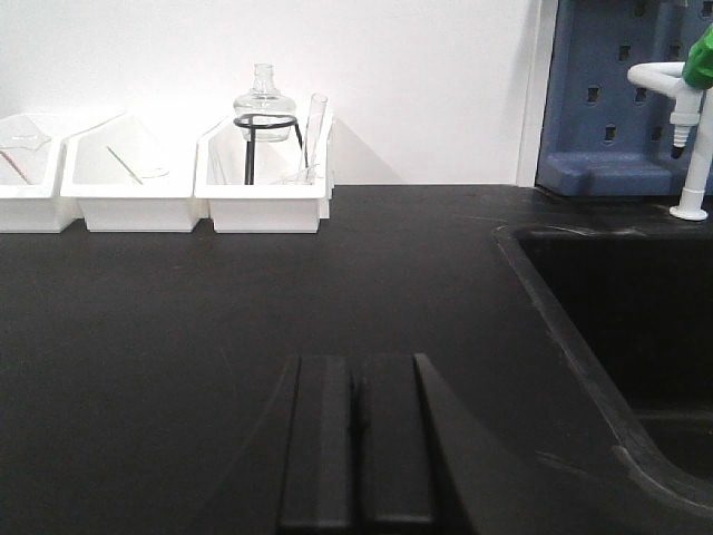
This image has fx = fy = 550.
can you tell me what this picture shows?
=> it shows a black lab-style bench with white trays holding glassware and thin rods at the back, a dark sink and white tap with a green handle on the right, a blue pegboard behind it, and dark gripper fingers at the bottom.
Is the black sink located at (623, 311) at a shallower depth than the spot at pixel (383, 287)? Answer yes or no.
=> No
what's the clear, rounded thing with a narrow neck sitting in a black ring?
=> it looks like a piece of clear glassware, like a flask or bottle.
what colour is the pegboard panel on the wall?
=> the pegboard panel is blue.
